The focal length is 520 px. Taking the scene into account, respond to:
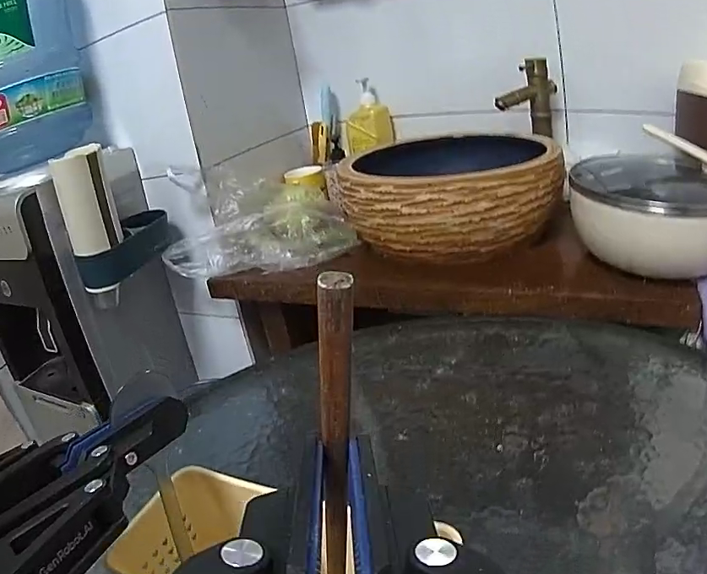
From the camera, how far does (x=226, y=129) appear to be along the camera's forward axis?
0.936 meters

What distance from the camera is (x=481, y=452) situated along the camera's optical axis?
43.2cm

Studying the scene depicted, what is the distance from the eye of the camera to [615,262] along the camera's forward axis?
0.665m

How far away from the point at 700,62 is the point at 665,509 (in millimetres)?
738

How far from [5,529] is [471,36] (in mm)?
1093

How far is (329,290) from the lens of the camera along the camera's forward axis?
0.108 m

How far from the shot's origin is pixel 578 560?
308mm

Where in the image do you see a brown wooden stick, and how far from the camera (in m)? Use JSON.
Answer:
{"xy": [334, 354], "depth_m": 0.112}

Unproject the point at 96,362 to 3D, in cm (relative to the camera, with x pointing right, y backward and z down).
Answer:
(-46.8, -86.2, 13.4)

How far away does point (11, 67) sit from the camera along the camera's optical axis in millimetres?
685

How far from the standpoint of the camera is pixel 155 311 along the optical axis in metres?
1.008

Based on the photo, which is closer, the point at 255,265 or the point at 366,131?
the point at 255,265

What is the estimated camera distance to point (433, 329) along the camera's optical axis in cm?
63.8

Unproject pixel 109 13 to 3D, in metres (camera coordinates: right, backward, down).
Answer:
(-0.446, -0.797, -0.517)

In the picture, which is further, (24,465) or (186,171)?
(186,171)

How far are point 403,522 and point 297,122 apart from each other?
1.158m

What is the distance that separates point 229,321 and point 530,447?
2.368ft

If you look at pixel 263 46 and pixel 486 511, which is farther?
pixel 263 46
